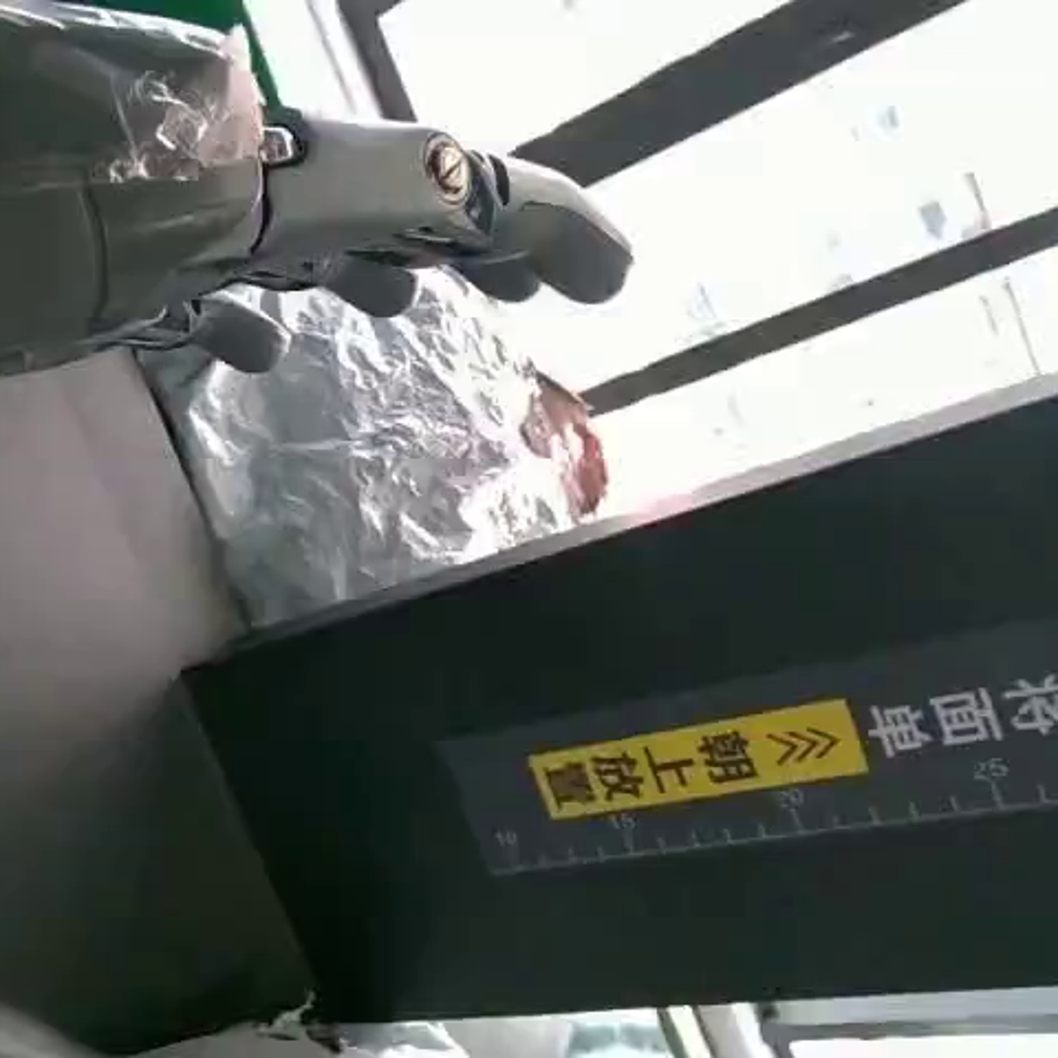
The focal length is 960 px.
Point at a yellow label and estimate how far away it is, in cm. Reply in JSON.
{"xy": [785, 748], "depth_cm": 23.9}
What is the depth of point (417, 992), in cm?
30.8
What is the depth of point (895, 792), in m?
0.23
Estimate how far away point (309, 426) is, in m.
0.40
